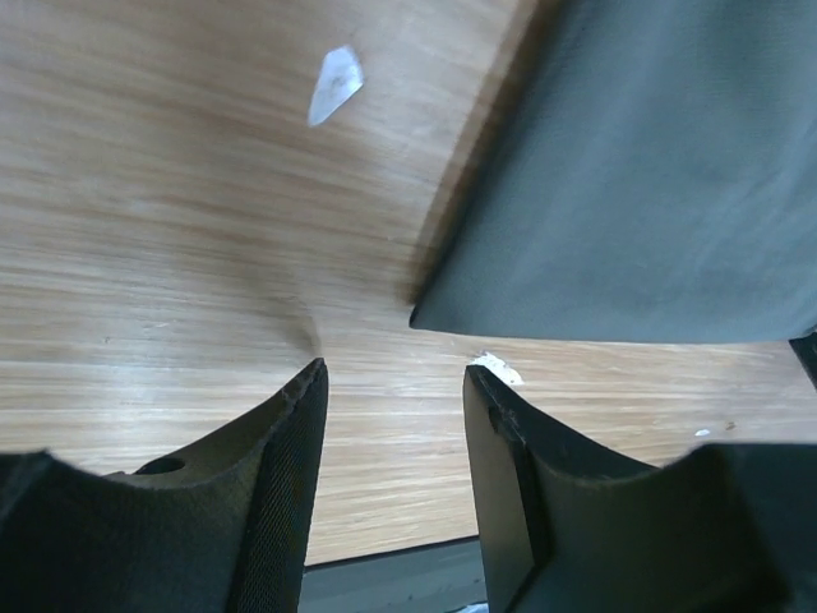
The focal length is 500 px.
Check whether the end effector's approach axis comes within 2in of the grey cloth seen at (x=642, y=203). Nope.
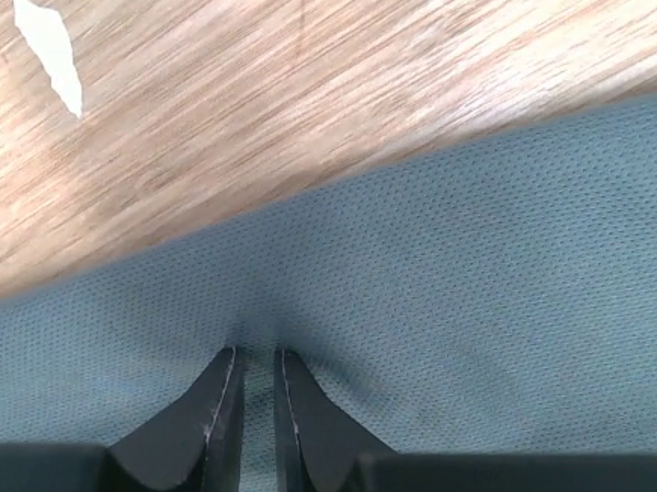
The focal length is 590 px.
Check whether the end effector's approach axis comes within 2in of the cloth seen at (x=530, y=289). Nope.
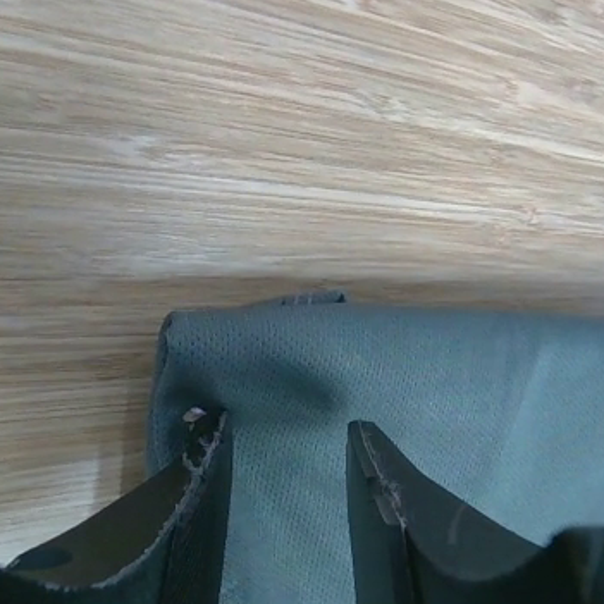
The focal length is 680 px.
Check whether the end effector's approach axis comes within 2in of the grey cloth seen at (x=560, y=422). Nope.
